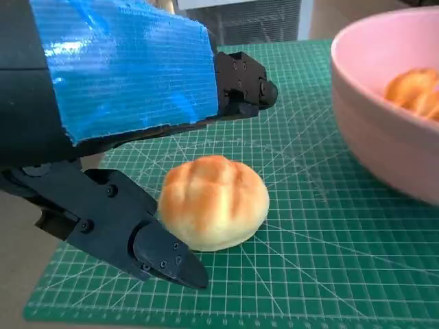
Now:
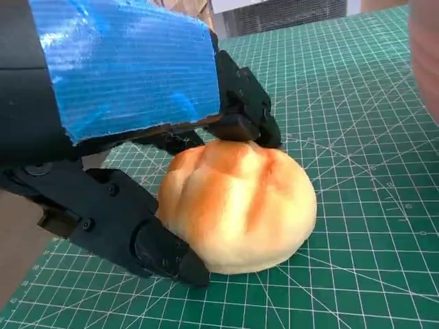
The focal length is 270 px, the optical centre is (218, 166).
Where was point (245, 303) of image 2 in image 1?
[227, 254]
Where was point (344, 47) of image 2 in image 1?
[295, 70]
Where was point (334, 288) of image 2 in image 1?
[281, 242]
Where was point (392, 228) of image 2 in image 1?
[317, 206]
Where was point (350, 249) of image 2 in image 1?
[292, 219]
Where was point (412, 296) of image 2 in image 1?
[324, 243]
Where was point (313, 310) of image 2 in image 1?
[269, 255]
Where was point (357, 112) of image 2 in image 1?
[300, 126]
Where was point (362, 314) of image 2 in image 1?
[297, 255]
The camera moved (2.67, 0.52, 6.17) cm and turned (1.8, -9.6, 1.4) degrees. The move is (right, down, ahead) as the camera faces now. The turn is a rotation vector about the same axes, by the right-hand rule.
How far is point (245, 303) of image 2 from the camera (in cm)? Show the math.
Same point in image 1: (227, 254)
Lens distortion: small
With the camera's turn undone = (227, 254) rotated by (-1.8, 9.6, -1.4) degrees = (276, 265)
Disparity in y = 265 - 303 = -38 px
Pixels from centre = 265 - 166 = 99 px
Depth = (focal length × move down - pixels from centre × move ahead) / disparity = (270 × 0.52 - 99 × 6.17) / (-38) = (140.4 - 610.83) / (-38) = -470.43 / (-38) = 12.4 cm
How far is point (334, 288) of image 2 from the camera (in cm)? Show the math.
Same point in image 1: (281, 242)
Lens distortion: small
With the camera's turn undone = (281, 242) rotated by (-1.8, 9.6, -1.4) degrees = (334, 254)
Disparity in y = 254 - 288 = -34 px
Pixels from centre = 254 - 166 = 88 px
Depth = (focal length × move down - pixels from centre × move ahead) / disparity = (270 × 0.52 - 88 × 6.17) / (-34) = (140.4 - 542.96) / (-34) = -402.56 / (-34) = 11.8 cm
